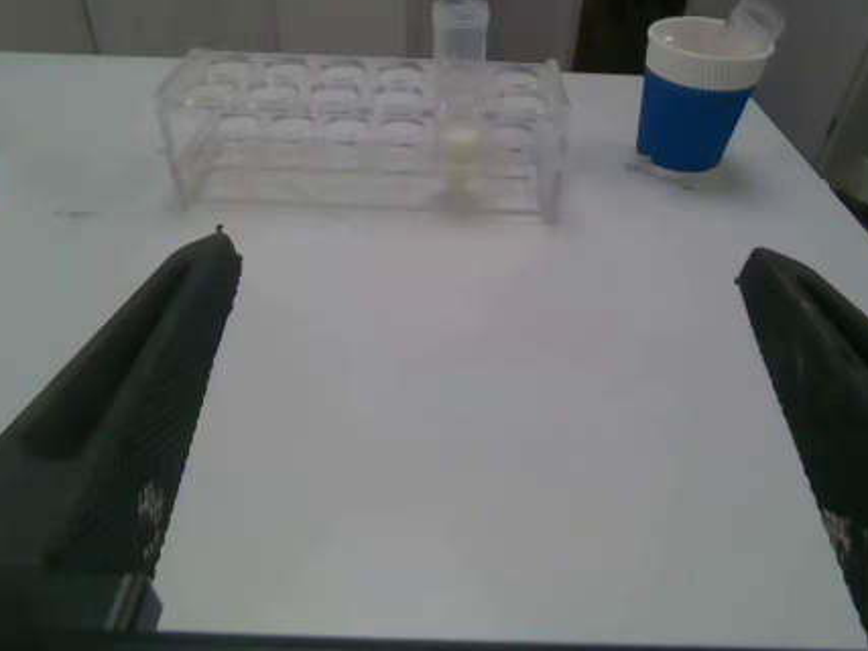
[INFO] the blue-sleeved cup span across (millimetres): 64
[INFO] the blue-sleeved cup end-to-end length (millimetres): 104
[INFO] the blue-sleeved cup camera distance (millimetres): 396
